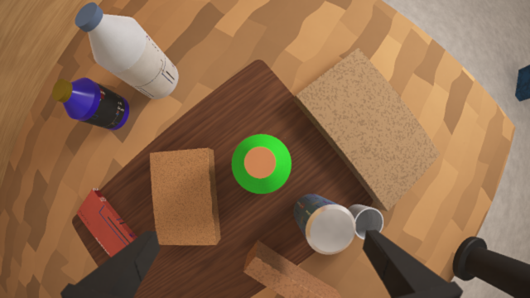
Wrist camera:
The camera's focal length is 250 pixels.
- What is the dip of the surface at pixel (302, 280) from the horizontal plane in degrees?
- 90 degrees
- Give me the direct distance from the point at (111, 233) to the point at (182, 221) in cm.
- 15 centimeters
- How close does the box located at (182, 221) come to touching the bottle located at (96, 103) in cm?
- 9 centimeters
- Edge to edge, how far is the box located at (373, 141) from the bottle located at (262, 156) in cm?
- 7 centimeters
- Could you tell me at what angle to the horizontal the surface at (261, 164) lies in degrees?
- 0 degrees
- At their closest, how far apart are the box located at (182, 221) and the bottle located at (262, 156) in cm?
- 4 centimeters
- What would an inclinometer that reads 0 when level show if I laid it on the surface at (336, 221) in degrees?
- 0 degrees
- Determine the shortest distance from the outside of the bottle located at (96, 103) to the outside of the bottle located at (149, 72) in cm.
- 4 centimeters
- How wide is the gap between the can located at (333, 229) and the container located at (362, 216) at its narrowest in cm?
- 3 centimeters
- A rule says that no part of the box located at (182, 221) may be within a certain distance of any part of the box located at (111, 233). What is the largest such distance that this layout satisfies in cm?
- 5 centimeters
